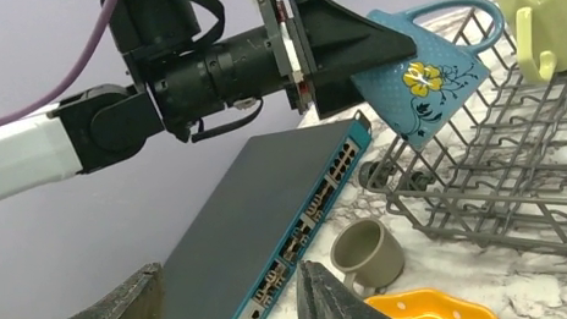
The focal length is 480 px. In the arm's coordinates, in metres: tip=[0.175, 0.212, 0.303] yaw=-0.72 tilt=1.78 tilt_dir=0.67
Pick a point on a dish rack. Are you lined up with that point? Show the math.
Dish rack: at (530, 166)
Where the gripper would land, going straight down: below the image
Error right in the image ≈ 0.121 m
Error up in the image ≈ 0.294 m
Image right, in the arm's axes = (cos(yaw), sin(yaw)) = (cos(-0.72), sin(-0.72)) = (0.752, -0.659)
Image up, in the arm's axes = (-sin(yaw), cos(yaw)) = (0.659, 0.752)
Move = error right × image right + error up × image up = 0.121 × (0.752, -0.659) + 0.294 × (0.659, 0.752) = (0.285, 0.141) m
New position = tip + move = (0.175, 0.212) + (0.285, 0.141) = (0.460, 0.353) m
Length of the move = √(0.285² + 0.141²) = 0.318 m
Lined up (within 0.02 m)? 0.318 ≥ 0.02, so no
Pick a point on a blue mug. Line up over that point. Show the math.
Blue mug: at (416, 92)
Where the gripper would land, going straight down: below the image
Error right in the image ≈ 0.078 m
Error up in the image ≈ 0.237 m
Image right, in the arm's axes = (cos(yaw), sin(yaw)) = (cos(-0.72), sin(-0.72)) = (0.752, -0.659)
Image up, in the arm's axes = (-sin(yaw), cos(yaw)) = (0.659, 0.752)
Move = error right × image right + error up × image up = 0.078 × (0.752, -0.659) + 0.237 × (0.659, 0.752) = (0.215, 0.127) m
New position = tip + move = (0.175, 0.212) + (0.215, 0.127) = (0.390, 0.339) m
Length of the move = √(0.215² + 0.127²) = 0.250 m
Lined up before the move (within 0.02 m)? 0.250 ≥ 0.02, so no
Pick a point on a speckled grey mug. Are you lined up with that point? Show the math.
Speckled grey mug: at (370, 269)
Where the gripper would land, going straight down: below the image
Error right in the image ≈ -0.054 m
Error up in the image ≈ 0.252 m
Image right, in the arm's axes = (cos(yaw), sin(yaw)) = (cos(-0.72), sin(-0.72)) = (0.752, -0.659)
Image up, in the arm's axes = (-sin(yaw), cos(yaw)) = (0.659, 0.752)
Move = error right × image right + error up × image up = -0.054 × (0.752, -0.659) + 0.252 × (0.659, 0.752) = (0.125, 0.225) m
New position = tip + move = (0.175, 0.212) + (0.125, 0.225) = (0.300, 0.437) m
Length of the move = √(0.125² + 0.225²) = 0.257 m
Lined up (within 0.02 m)? 0.257 ≥ 0.02, so no
